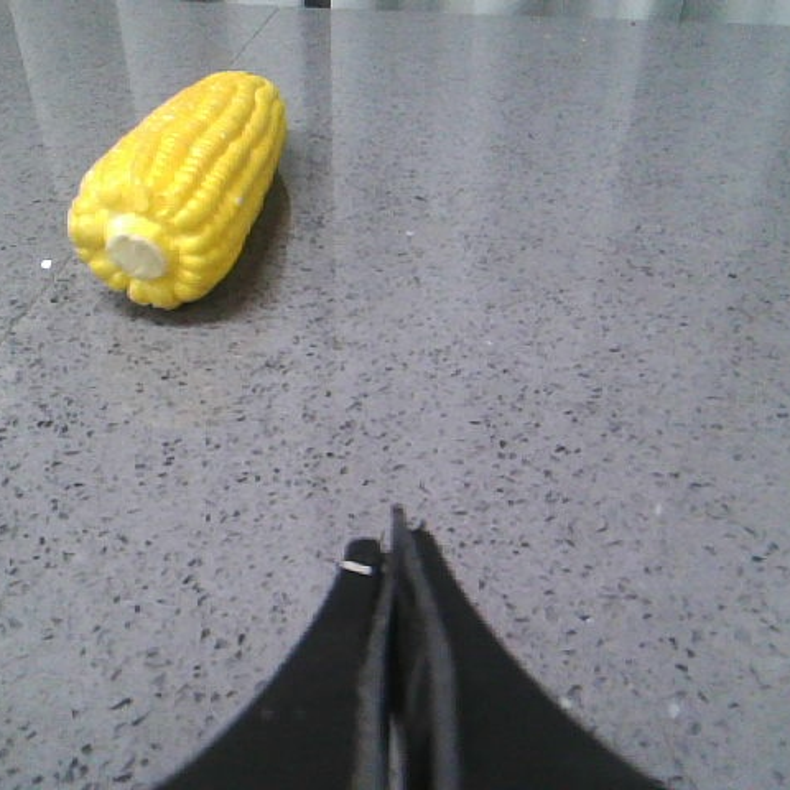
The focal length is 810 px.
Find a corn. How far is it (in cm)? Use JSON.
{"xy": [185, 185], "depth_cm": 24.1}
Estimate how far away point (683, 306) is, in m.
0.273
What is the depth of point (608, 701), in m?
0.153
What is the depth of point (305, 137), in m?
0.401
